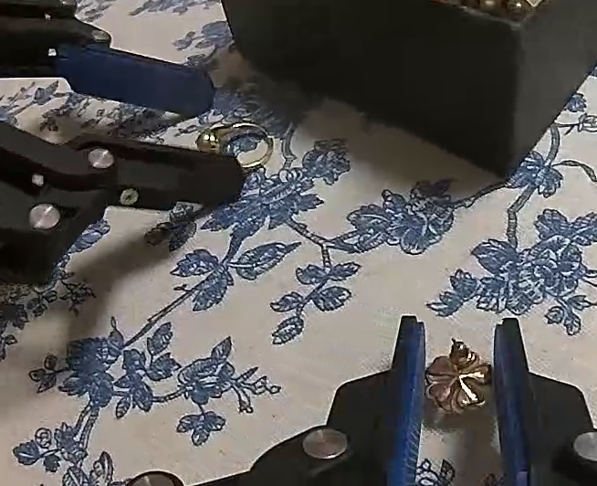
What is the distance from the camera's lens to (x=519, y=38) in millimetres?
117

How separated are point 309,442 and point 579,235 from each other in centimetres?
10.3

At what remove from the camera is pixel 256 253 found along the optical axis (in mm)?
168

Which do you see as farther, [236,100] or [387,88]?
[236,100]

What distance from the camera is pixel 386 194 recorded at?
6.62 inches

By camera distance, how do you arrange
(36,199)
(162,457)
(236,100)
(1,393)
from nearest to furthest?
(36,199)
(162,457)
(1,393)
(236,100)

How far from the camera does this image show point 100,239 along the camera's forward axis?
0.612 feet

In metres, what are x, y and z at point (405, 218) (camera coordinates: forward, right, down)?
(0.162, 0.031, -0.007)

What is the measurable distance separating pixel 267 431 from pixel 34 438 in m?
0.076

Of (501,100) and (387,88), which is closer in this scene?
(501,100)

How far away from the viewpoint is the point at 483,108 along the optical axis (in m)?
0.142

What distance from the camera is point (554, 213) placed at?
150 mm

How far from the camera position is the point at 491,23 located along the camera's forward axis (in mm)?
119

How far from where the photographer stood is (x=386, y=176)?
0.172m

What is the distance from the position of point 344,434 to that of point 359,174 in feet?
0.343

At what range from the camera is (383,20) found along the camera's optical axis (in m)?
0.145

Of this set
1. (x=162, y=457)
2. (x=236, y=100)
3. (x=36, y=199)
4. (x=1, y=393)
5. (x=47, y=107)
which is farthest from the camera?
(x=47, y=107)

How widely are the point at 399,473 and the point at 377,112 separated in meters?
0.130

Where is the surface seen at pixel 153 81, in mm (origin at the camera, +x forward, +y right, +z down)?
(192, -54, -55)

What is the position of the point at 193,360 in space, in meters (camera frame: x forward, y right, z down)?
(0.153, -0.030, 0.032)

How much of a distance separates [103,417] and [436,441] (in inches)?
3.61

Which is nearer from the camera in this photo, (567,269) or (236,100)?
(567,269)

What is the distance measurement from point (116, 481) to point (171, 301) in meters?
0.056
